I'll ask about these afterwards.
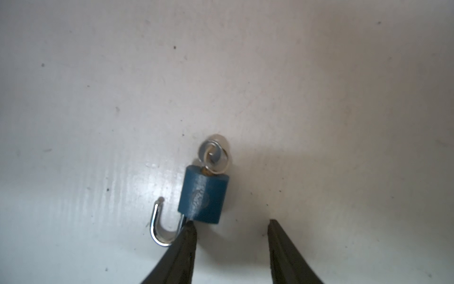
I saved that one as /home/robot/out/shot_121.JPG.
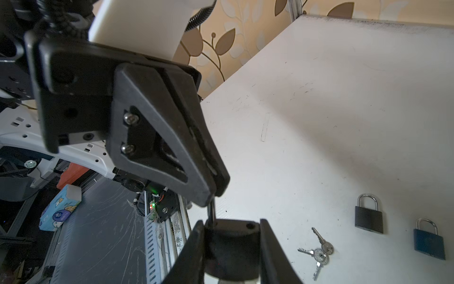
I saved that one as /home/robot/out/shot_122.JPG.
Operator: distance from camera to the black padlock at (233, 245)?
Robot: Around 0.083 m
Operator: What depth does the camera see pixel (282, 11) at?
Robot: Around 0.676 m
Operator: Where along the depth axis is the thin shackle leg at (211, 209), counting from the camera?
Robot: Around 0.089 m
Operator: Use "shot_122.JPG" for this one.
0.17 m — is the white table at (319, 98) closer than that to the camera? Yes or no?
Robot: No
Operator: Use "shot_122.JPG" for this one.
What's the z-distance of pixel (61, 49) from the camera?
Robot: Around 0.068 m
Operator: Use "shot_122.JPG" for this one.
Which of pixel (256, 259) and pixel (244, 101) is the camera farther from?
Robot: Pixel (244, 101)
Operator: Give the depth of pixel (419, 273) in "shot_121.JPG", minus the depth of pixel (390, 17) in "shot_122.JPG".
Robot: -0.337 m
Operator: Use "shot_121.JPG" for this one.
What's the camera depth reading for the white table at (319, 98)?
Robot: Around 0.091 m
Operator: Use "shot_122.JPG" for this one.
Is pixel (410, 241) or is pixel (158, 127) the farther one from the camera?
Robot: Pixel (410, 241)
